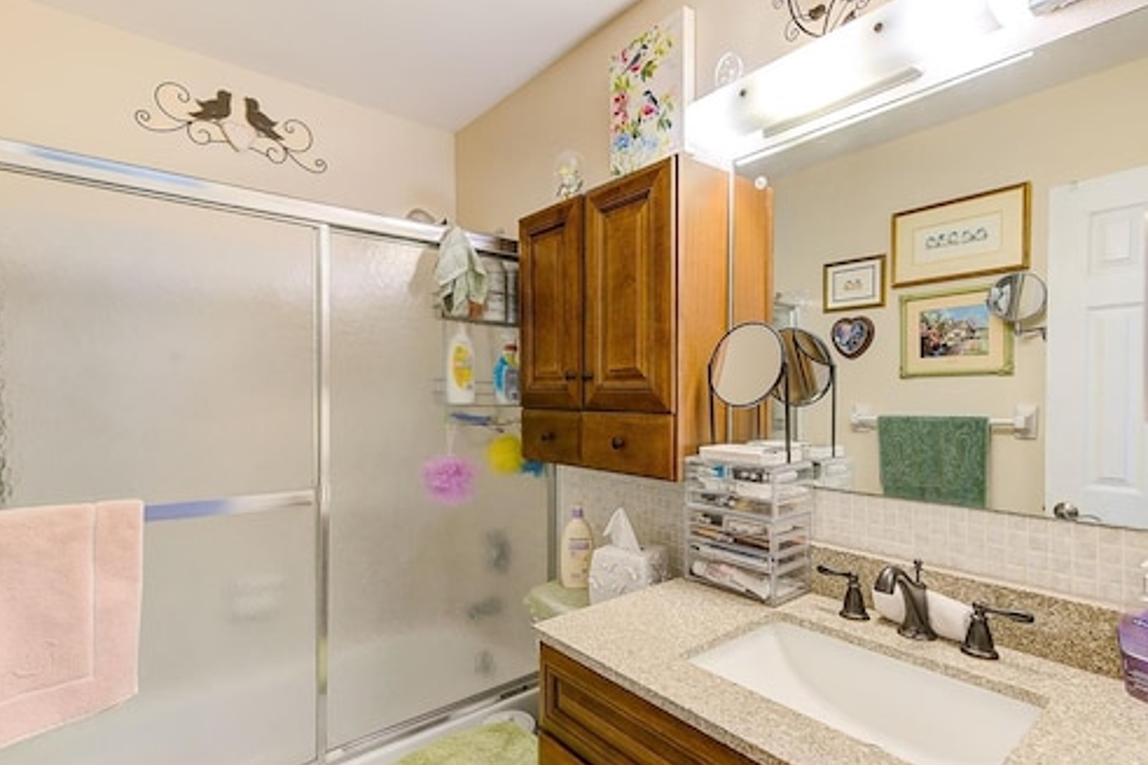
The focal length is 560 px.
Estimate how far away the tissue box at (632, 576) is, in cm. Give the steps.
Edge pixels: (588, 571), (667, 571)
True size ≈ 20.7 cm
Size in the image = 667 − 588 = 79 px
Distance from the camera = focal length × true size ÷ size in the image = 560 × 20.7 ÷ 79 = 146.7 cm
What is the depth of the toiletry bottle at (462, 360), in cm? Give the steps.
Edge pixels: (459, 325), (461, 405)
True size ≈ 26.1 cm
Size in the image = √((461 − 459)² + (405 − 325)²) = 80 px
Distance from the camera = focal length × true size ÷ size in the image = 560 × 26.1 ÷ 80 = 182.7 cm
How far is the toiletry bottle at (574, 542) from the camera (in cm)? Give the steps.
Edge pixels: (578, 505), (573, 590)
True size ≈ 26.0 cm
Size in the image = √((578 − 573)² + (590 − 505)²) = 85 px
Distance from the camera = focal length × true size ÷ size in the image = 560 × 26.0 ÷ 85 = 171.3 cm
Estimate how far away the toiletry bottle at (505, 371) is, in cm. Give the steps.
Edge pixels: (506, 341), (505, 404)
True size ≈ 21.4 cm
Size in the image = √((506 − 505)² + (404 − 341)²) = 63 px
Distance from the camera = focal length × true size ÷ size in the image = 560 × 21.4 ÷ 63 = 190.2 cm
